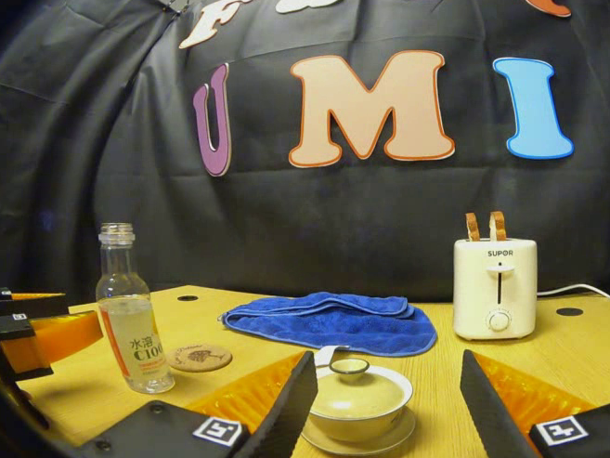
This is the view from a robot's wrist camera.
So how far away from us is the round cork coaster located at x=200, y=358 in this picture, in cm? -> 36 cm
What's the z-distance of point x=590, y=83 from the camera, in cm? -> 39 cm
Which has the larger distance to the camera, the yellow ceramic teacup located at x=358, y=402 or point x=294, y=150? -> point x=294, y=150
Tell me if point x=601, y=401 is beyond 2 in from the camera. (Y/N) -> Y
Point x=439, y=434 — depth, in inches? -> 7 in
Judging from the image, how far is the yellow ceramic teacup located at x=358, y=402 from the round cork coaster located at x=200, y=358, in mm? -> 266 mm
